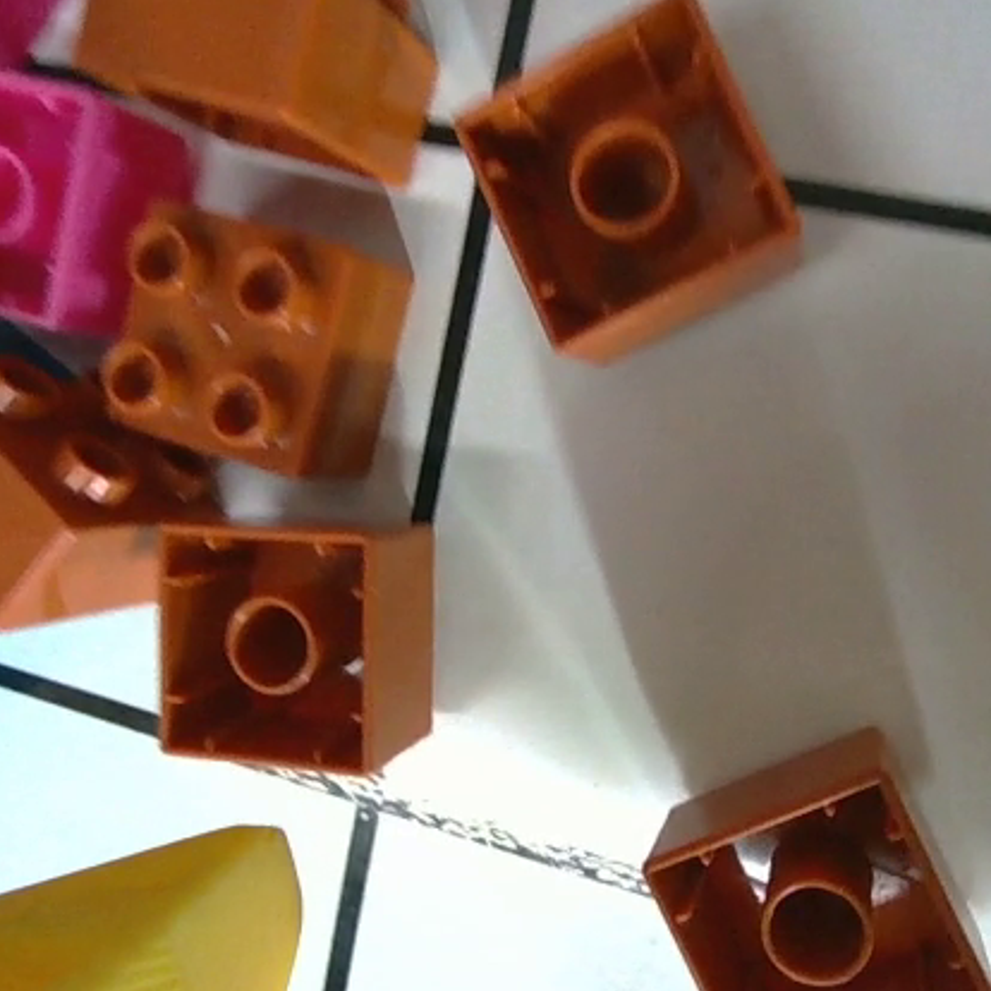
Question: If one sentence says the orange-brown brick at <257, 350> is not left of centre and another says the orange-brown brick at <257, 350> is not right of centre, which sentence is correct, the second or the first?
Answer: the second

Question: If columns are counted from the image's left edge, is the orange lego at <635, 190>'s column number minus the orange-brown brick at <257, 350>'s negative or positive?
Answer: positive

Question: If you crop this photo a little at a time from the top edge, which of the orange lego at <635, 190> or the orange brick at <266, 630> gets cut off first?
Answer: the orange lego

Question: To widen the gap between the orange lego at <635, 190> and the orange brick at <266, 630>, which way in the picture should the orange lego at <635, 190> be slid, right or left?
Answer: right

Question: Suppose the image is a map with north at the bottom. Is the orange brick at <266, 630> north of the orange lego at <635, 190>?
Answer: yes

